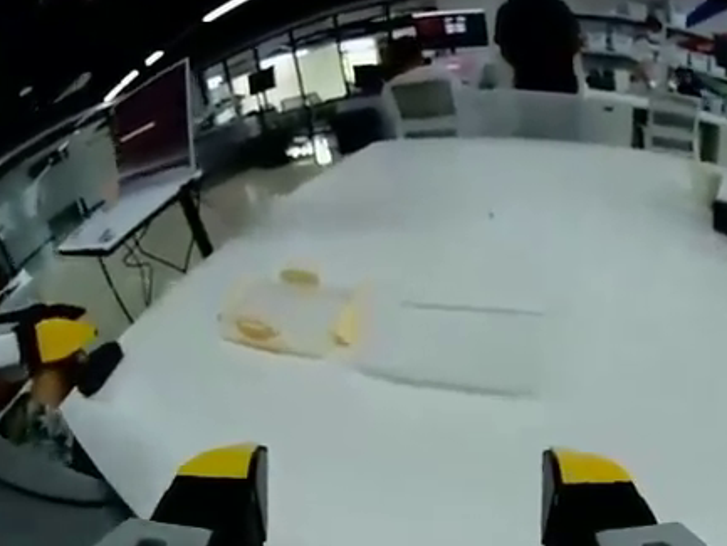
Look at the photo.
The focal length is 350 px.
Input: depth check: the point at (643,289) beyond the point at (229,180)?
Output: no
Input: What's the spatial distance between the point at (381,126) and the point at (131,106)? Answer in inches. Roughly is fine. Don't use digits.
Output: one hundred sixty-three inches
Input: When you look at this picture and think about how far things are from the camera, which would you say is nearer, the point at (131,106) or the point at (381,126)?
Output: the point at (131,106)
Input: Could you estimate how much farther the point at (608,108) is from the camera than the point at (360,175)? Answer in inches. Roughly is fine. Don't use digits.
Output: forty-four inches
Input: Depth reading at the point at (633,471)? Answer in inches. Roughly is fine. Don't use digits.
Output: seven inches
